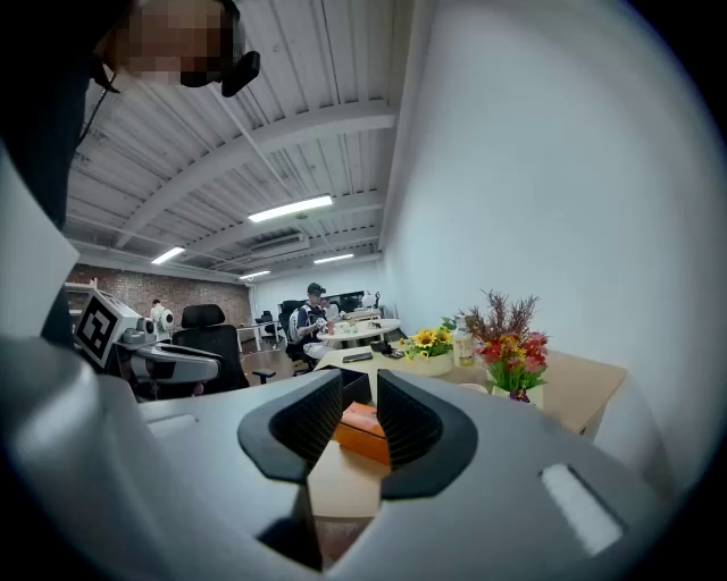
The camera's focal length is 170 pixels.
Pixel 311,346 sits 206.7 centimetres from the camera.
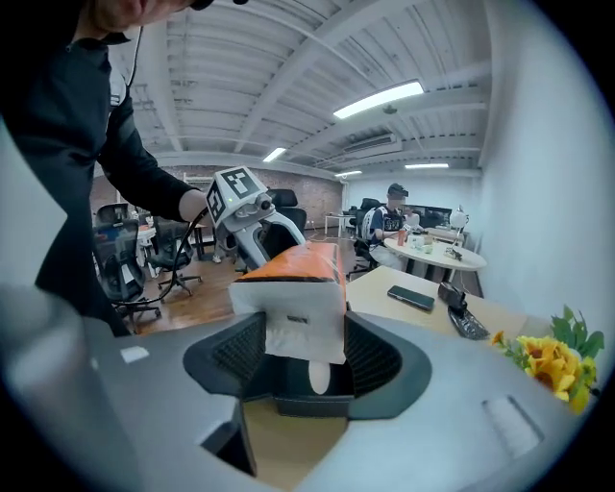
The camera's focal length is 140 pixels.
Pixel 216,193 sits 18.7 centimetres from the camera.
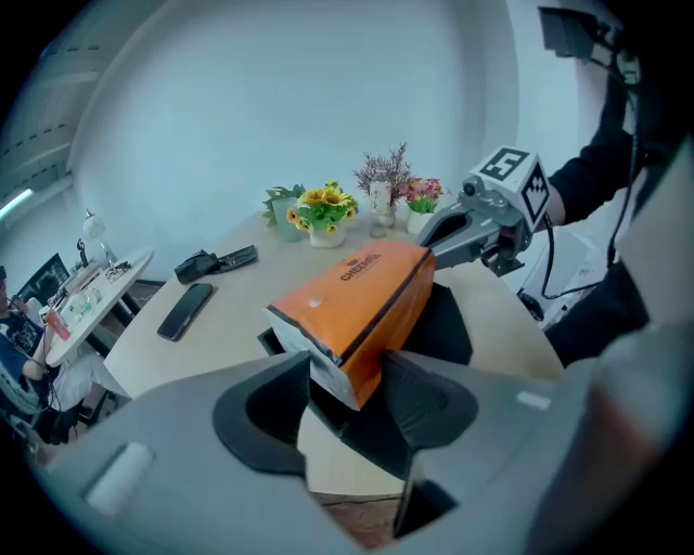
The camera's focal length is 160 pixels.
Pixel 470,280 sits 35.1 centimetres from the camera.
